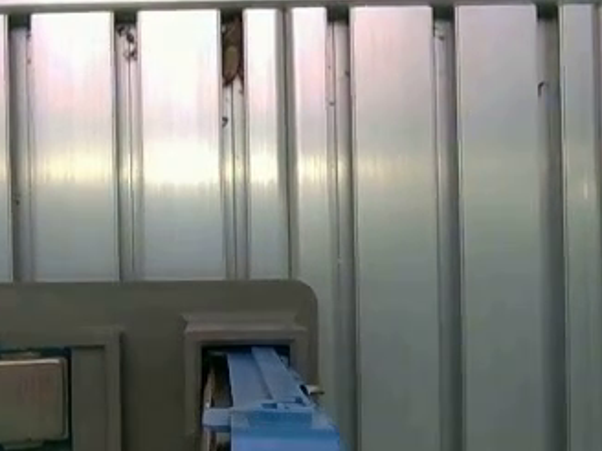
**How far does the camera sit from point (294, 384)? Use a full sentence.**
The estimated depth of point (294, 384) from the camera is 17.3cm.

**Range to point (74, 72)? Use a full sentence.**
Looking through the camera, point (74, 72) is about 27.0cm away.

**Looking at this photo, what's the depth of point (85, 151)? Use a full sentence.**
The distance between the lens and point (85, 151) is 26.9cm.

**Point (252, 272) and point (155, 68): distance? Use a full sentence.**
Measured in 3D, the distance from point (252, 272) to point (155, 68) is 8.5cm.

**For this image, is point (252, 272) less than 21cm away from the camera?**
no

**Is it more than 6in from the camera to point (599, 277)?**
yes

